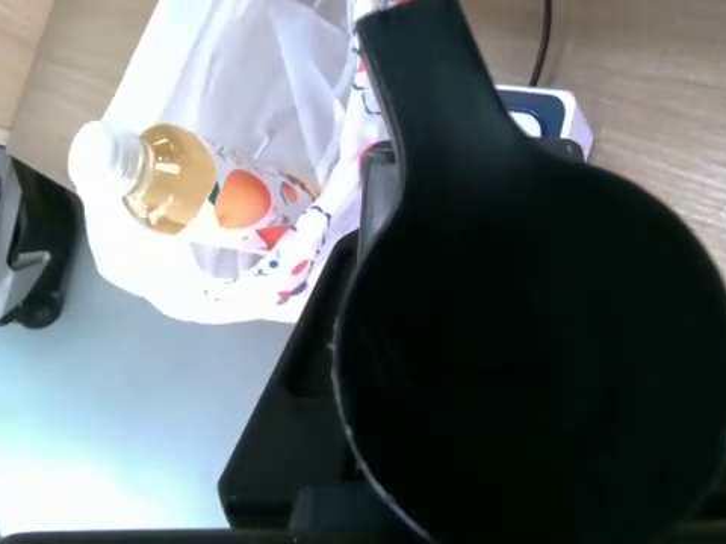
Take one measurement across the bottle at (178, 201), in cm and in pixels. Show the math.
True size ≈ 6.0 cm
Edge pixels: (164, 234), (205, 143)
Size in the image = sqrt((205 - 164)^2 + (234 - 143)^2) = 100 px
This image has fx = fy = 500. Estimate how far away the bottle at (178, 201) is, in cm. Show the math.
Depth = focal length * true size / size in the image = 500 * 6.0 / 100 = 30.0 cm
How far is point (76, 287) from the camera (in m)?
1.715
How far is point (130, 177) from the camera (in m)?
0.265
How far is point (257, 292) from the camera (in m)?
0.318
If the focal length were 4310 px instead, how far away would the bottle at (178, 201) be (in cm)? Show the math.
Depth = focal length * true size / size in the image = 4310 * 6.0 / 100 = 258.6 cm
